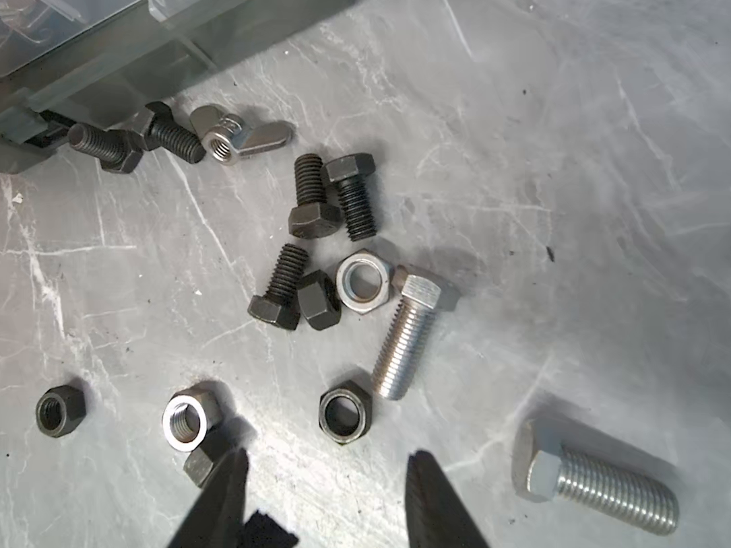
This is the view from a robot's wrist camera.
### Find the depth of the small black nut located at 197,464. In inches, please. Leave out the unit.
7.9

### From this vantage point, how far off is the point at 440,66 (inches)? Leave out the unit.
7.9

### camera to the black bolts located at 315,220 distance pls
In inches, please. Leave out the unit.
7.4

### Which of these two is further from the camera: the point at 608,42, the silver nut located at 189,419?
silver nut located at 189,419

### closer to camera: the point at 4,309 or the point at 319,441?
point at 319,441

